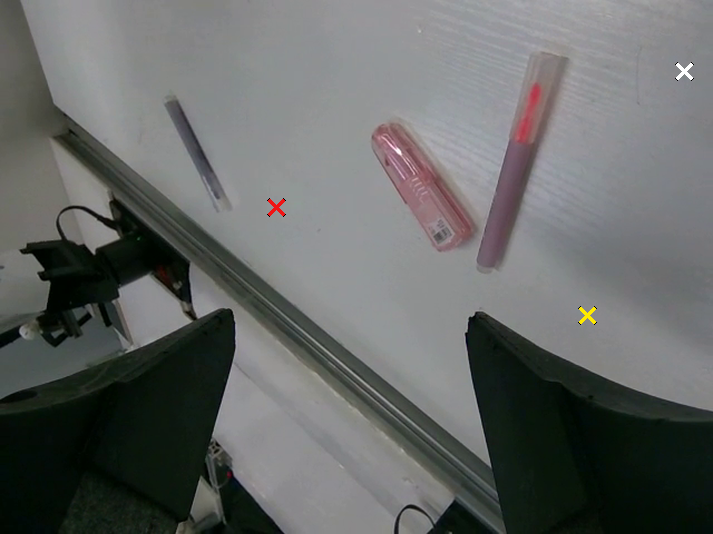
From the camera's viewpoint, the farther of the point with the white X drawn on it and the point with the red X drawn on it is the point with the red X drawn on it.
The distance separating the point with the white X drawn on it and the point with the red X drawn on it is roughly 29.6 cm.
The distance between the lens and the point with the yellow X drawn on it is 23.4 cm.
